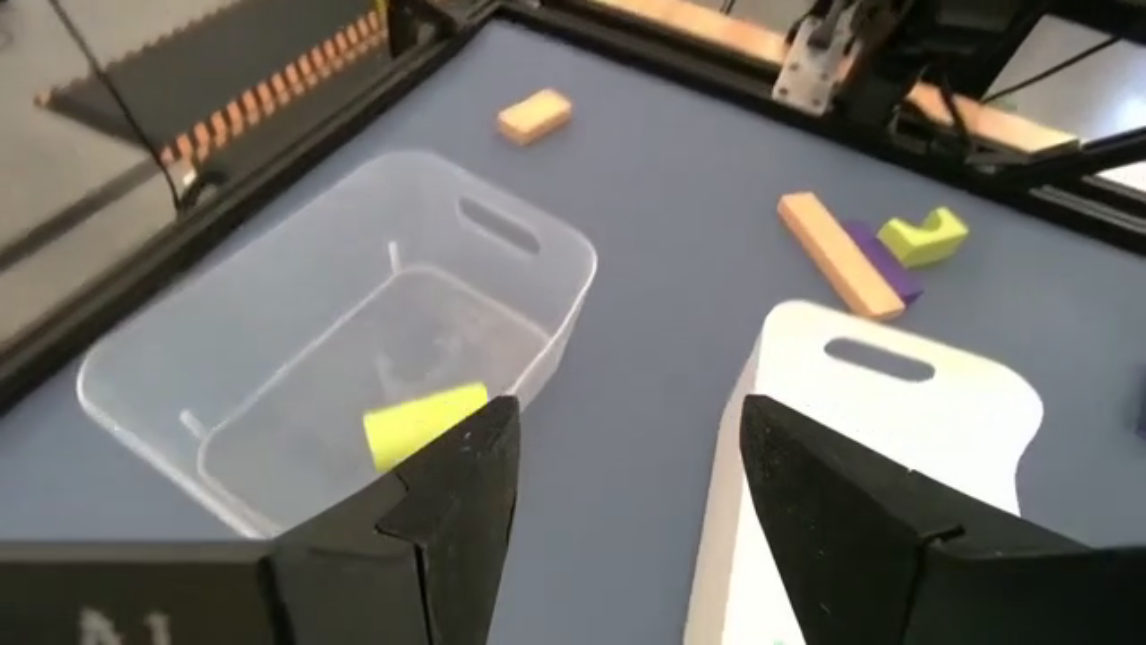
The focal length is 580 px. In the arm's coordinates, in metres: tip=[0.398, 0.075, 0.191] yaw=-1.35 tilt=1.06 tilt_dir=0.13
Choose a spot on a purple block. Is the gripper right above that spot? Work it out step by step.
Purple block: pixel (892, 271)
Where the gripper would land: below the picture
Gap right in the picture ≈ 0.243 m
Gap up in the picture ≈ 0.246 m
Picture right, in the arm's axes = (cos(yaw), sin(yaw)) = (cos(-1.35), sin(-1.35)) = (0.219, -0.976)
Picture up, in the arm's axes = (-sin(yaw), cos(yaw)) = (0.976, 0.219)
Move = gap right · picture right + gap up · picture up = 0.243 · (0.219, -0.976) + 0.246 · (0.976, 0.219) = (0.293, -0.183) m
New position = tip + move = (0.398, 0.075) + (0.293, -0.183) = (0.691, -0.108) m
Length of the move = √(0.293² + (-0.183)²) = 0.345 m
Lined up (within 0.02 m)? 0.345 ≥ 0.02, so no
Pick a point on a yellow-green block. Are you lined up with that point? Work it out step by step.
Yellow-green block: pixel (924, 242)
Where the gripper would land: below the picture
Gap right in the picture ≈ 0.267 m
Gap up in the picture ≈ 0.265 m
Picture right, in the arm's axes = (cos(yaw), sin(yaw)) = (cos(-1.35), sin(-1.35)) = (0.219, -0.976)
Picture up, in the arm's axes = (-sin(yaw), cos(yaw)) = (0.976, 0.219)
Move = gap right · picture right + gap up · picture up = 0.267 · (0.219, -0.976) + 0.265 · (0.976, 0.219) = (0.317, -0.203) m
New position = tip + move = (0.398, 0.075) + (0.317, -0.203) = (0.715, -0.128) m
Length of the move = √(0.317² + (-0.203)²) = 0.376 m
Lined up (within 0.02 m)? 0.376 ≥ 0.02, so no
